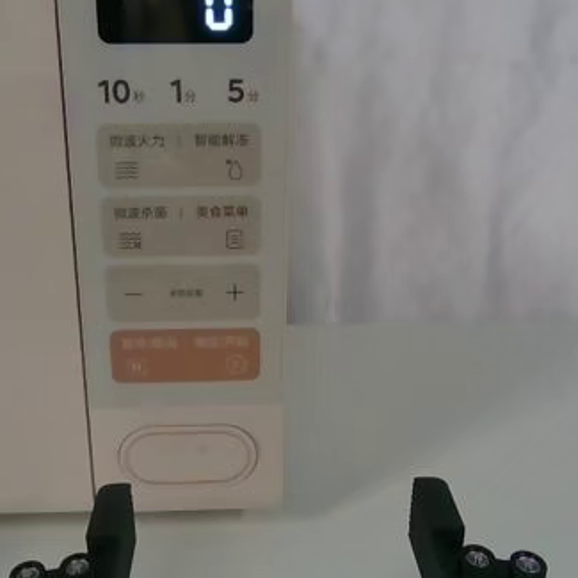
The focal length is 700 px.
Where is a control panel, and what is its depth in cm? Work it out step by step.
Location: (171, 194)
Endpoints: (73, 208), (285, 208)
Span in pixels = 285 - 73 = 212 px
Real span ≈ 7.8 cm
Distance from the camera = focal length × real span / span in pixels = 700 × 7.8 / 212 = 25.8 cm
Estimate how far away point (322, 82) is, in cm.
55.2
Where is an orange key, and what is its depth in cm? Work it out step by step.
Location: (184, 358)
Endpoints: (111, 357), (260, 353)
Span in pixels = √((260 - 111)² + (357 - 353)²) = 149 px
Real span ≈ 5.9 cm
Distance from the camera = focal length × real span / span in pixels = 700 × 5.9 / 149 = 27.7 cm
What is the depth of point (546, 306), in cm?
62.0
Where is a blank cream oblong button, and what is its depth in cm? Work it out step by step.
Location: (189, 454)
Endpoints: (119, 456), (256, 453)
Span in pixels = √((256 - 119)² + (456 - 453)²) = 137 px
Real span ≈ 5.7 cm
Distance from the camera = focal length × real span / span in pixels = 700 × 5.7 / 137 = 29.1 cm
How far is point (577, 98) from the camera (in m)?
0.56
